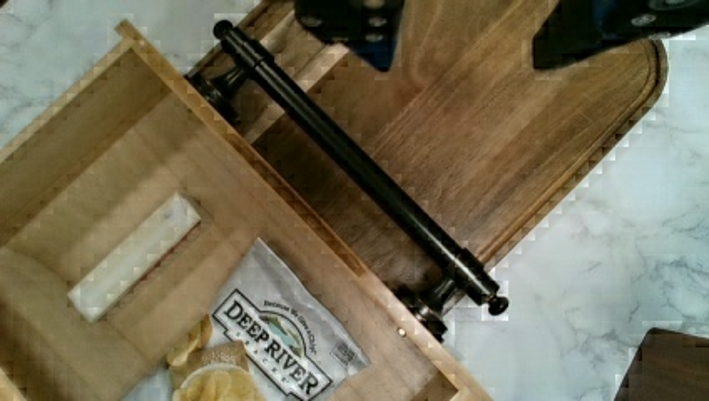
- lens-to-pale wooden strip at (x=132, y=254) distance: 398 mm
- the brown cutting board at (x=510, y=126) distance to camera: 445 mm
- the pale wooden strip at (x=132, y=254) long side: 111 mm
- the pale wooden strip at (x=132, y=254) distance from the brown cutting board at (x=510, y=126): 326 mm
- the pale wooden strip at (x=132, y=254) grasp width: 30 mm
